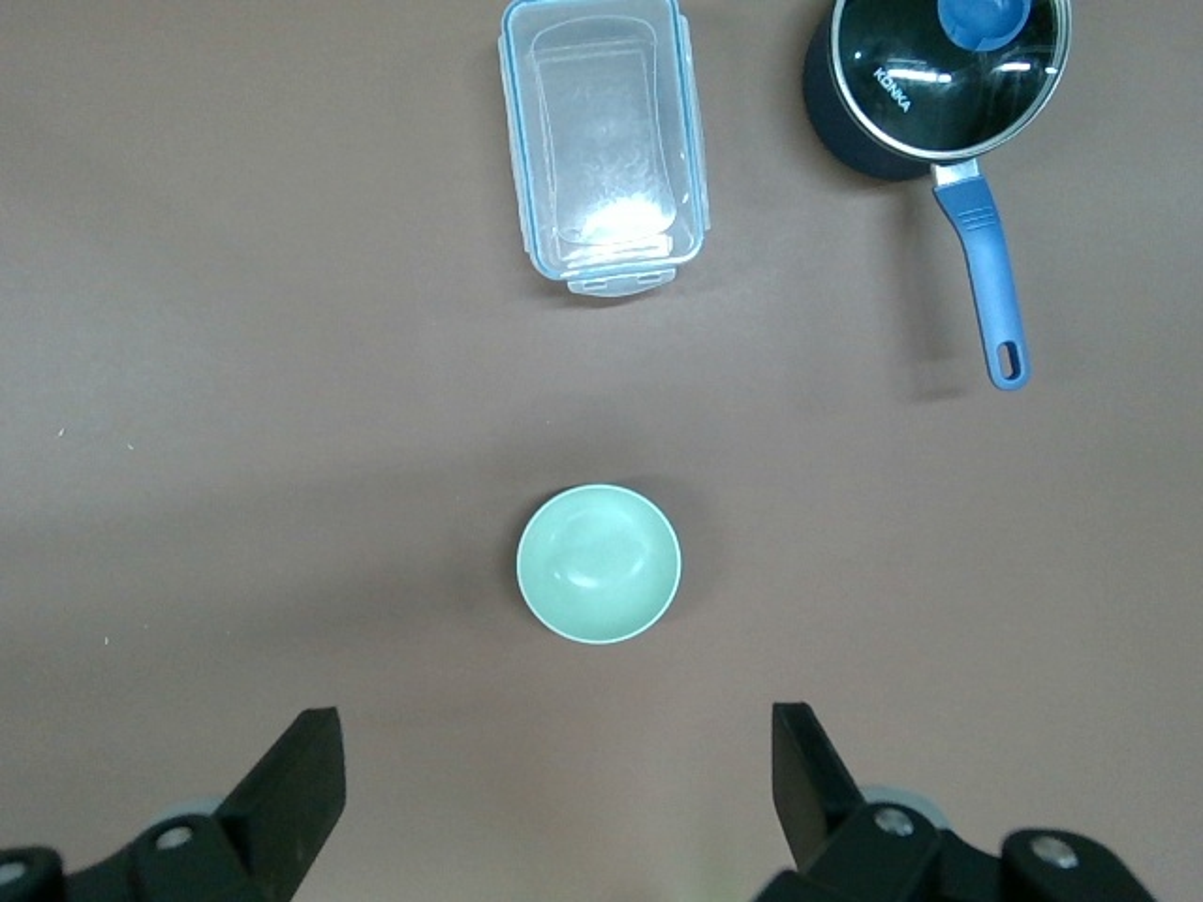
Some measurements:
**how wide the green bowl is?**
13.7 cm

**At what distance from the camera does the green bowl appear?**
Its depth is about 62.9 cm.

